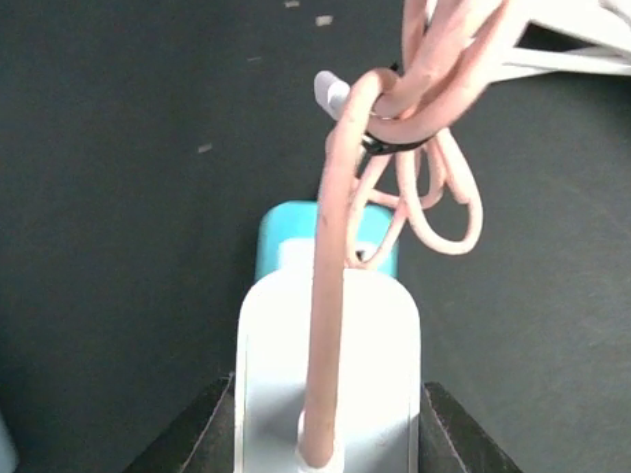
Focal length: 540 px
[request] Camera distance of the surface at (388,104)? Use meters. Roughly is fine. Digits only.
[reply] 0.09
[request] How far away from the viewer does the surface at (600,161) sit? Use meters. Roughly is fine. Digits only.
[reply] 0.22
[request] Say how far the surface at (600,161) is from the surface at (235,291). Use meters. Roughly is fine. Digits only.
[reply] 0.16
[request] between the surface at (235,291) and the surface at (168,472) which is further from camera
[reply] surface at (235,291)
[request] Tell me the distance from the viewpoint to the surface at (483,377). Use meters. Roughly is fine. Digits only.
[reply] 0.21
[request] What is the true 3D distance from the surface at (388,104) to the surface at (168,472)? Use meters. Roughly is fine. Digits only.
[reply] 0.06
[request] Find the distance between the surface at (120,318) and the camera. Use meters. Roughly is fine. Digits only.
[reply] 0.23
